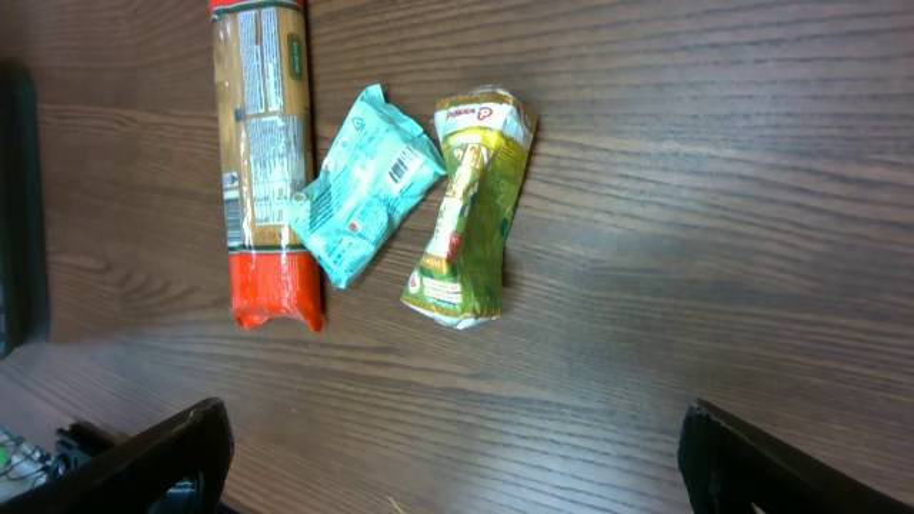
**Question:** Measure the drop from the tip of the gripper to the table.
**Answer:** 0.209 m

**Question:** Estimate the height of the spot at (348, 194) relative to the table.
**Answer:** 0.025 m

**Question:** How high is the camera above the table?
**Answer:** 0.292 m

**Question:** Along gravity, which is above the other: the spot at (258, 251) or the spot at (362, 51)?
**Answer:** the spot at (258, 251)

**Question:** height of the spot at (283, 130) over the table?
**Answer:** 0.027 m

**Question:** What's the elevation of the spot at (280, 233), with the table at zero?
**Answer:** 0.029 m

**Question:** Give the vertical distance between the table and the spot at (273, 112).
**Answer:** 0.030 m

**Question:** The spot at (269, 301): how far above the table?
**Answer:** 0.031 m

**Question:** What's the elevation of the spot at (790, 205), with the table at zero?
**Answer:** 0.000 m

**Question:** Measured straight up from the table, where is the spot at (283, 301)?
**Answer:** 0.030 m

